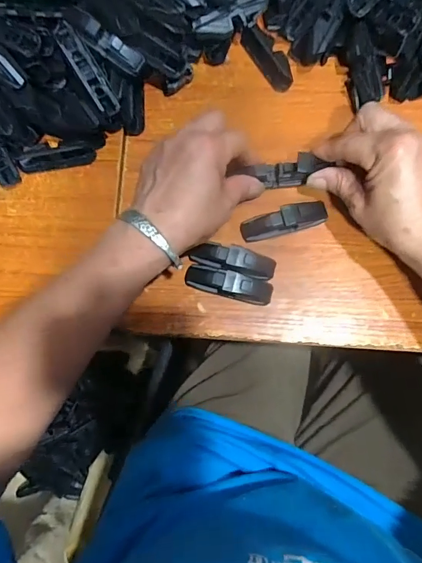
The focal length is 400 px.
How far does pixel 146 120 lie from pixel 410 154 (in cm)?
23.6

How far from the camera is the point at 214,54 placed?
37.6cm

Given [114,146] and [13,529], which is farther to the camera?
[13,529]

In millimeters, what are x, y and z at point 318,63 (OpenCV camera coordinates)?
(104, -210, 383)

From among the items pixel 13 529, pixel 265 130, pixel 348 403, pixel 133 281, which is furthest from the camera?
pixel 13 529

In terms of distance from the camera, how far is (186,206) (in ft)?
0.957

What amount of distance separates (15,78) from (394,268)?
1.176ft

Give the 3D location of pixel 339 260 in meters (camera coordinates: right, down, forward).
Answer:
(0.114, -0.019, 0.353)

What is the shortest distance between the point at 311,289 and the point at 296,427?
225 mm

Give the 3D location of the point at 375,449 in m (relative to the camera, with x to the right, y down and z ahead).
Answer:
(0.184, 0.188, 0.446)

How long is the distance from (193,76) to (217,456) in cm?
36.9

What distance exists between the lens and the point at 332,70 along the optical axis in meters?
0.383

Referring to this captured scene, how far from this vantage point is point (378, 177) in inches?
11.11

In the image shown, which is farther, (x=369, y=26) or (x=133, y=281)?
(x=369, y=26)

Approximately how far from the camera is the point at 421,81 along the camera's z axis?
1.209ft

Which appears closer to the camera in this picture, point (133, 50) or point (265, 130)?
point (133, 50)

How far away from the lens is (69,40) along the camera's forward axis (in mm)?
341

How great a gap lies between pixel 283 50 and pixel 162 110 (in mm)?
131

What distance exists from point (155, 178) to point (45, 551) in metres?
0.767

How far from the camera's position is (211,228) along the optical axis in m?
0.304

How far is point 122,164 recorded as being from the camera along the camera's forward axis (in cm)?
37.7

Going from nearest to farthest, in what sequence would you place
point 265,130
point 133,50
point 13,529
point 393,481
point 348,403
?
point 133,50 → point 265,130 → point 393,481 → point 348,403 → point 13,529

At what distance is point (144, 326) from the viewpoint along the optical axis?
350 millimetres
